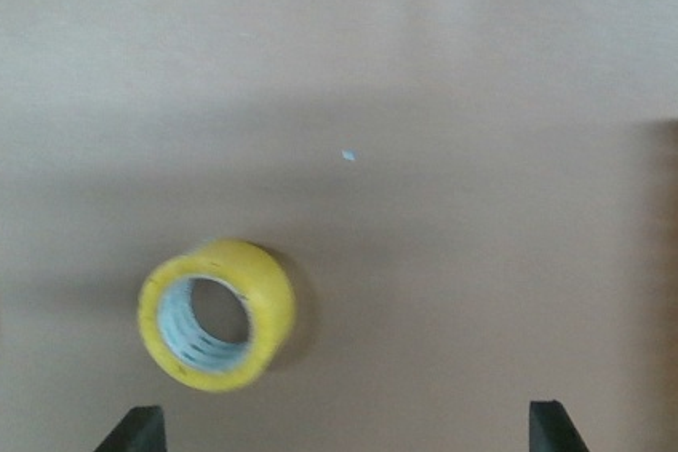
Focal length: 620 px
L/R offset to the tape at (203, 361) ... Left 12.3 centimetres
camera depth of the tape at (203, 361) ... 45.1 centimetres
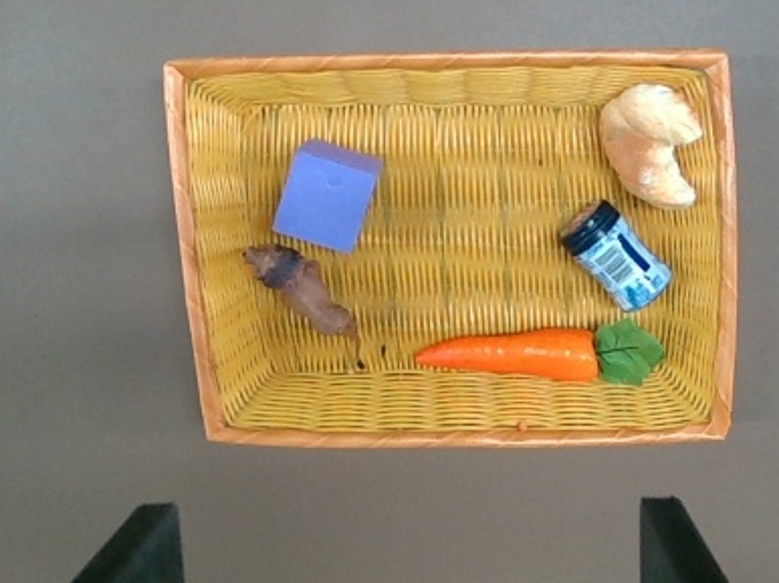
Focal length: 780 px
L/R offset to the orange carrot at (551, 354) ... Right 8.2 centimetres
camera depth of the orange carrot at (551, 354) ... 60.3 centimetres
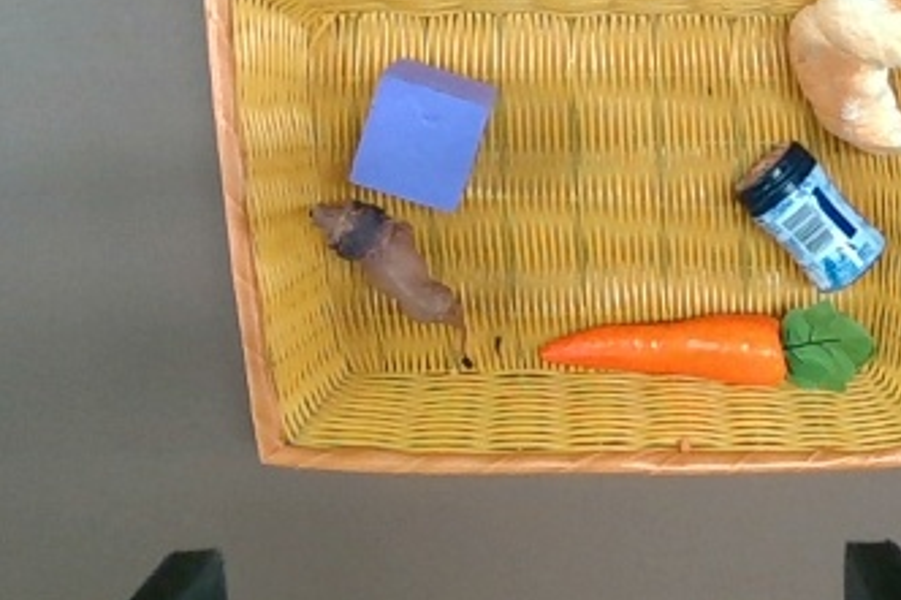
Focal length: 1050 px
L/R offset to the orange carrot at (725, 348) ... Right 8.2 centimetres
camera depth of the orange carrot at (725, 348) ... 60.3 centimetres
